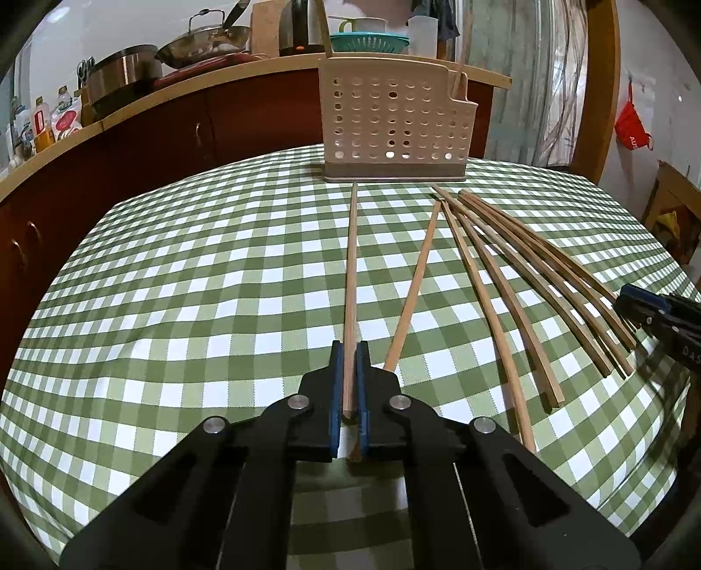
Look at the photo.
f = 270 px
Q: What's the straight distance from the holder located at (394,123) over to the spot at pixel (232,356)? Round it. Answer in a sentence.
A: The actual distance between the holder located at (394,123) and the spot at pixel (232,356) is close to 27 cm.
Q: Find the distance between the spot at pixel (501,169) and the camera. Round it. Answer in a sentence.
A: The spot at pixel (501,169) is at a depth of 37 cm.
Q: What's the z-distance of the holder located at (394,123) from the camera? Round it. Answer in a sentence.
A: Along the camera's viewing axis, the holder located at (394,123) is 25 cm out.
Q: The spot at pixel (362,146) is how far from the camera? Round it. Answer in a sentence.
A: The estimated depth of the spot at pixel (362,146) from the camera is 27 cm.
